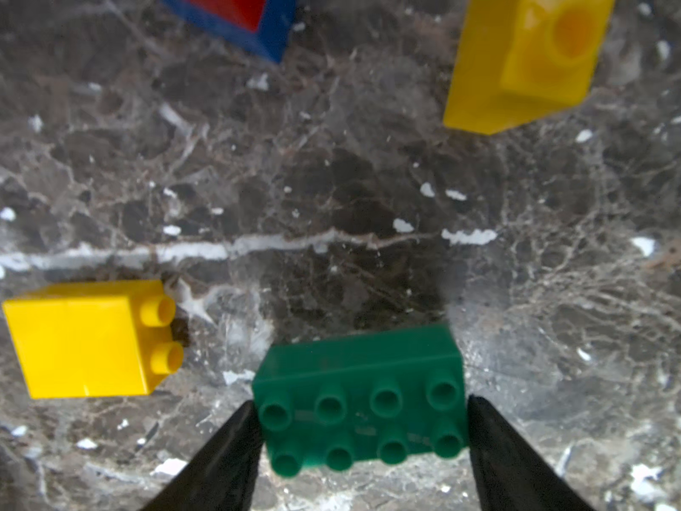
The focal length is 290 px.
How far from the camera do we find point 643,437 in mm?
104

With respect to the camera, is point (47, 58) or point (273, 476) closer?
point (47, 58)

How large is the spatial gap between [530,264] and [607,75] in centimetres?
5.7

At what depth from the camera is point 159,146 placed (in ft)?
0.308

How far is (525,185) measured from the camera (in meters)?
0.087

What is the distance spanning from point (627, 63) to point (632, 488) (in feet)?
0.488

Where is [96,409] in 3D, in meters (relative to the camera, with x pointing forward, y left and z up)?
(0.119, 0.094, -0.056)

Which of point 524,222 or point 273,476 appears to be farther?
point 273,476

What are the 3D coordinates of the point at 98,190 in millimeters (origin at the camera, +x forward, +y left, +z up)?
(99, 79, 20)

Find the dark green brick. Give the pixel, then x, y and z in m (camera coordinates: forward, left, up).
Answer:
(357,376), at (0.085, -0.005, -0.033)

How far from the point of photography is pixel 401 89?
0.276ft

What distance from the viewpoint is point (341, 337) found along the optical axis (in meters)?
0.104

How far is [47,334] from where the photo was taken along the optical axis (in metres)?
0.094

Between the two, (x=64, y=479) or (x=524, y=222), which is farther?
(x=64, y=479)

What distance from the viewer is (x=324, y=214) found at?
95mm

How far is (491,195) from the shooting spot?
0.089 meters

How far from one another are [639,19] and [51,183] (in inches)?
7.33

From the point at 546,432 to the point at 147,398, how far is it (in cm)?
15.4
